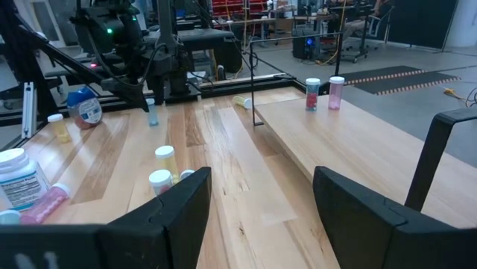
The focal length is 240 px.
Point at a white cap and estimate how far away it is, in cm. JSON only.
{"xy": [165, 152], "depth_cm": 34.9}
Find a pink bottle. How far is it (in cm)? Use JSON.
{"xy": [50, 201], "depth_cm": 34.6}
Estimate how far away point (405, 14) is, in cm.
469.9
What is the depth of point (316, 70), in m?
4.072
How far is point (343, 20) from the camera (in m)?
4.239
